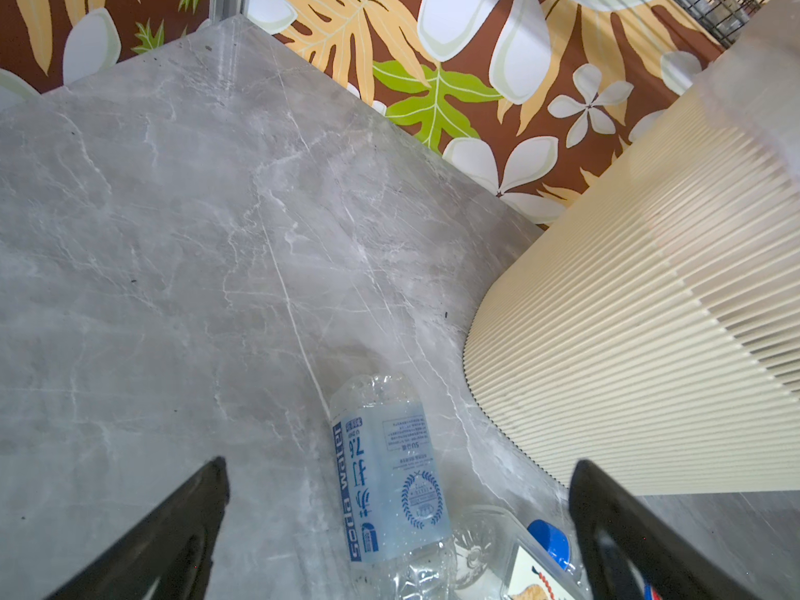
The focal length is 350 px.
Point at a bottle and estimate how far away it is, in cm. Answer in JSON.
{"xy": [396, 519], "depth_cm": 19.9}
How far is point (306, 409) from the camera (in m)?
0.26
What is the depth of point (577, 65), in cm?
44.5
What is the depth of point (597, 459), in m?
0.28
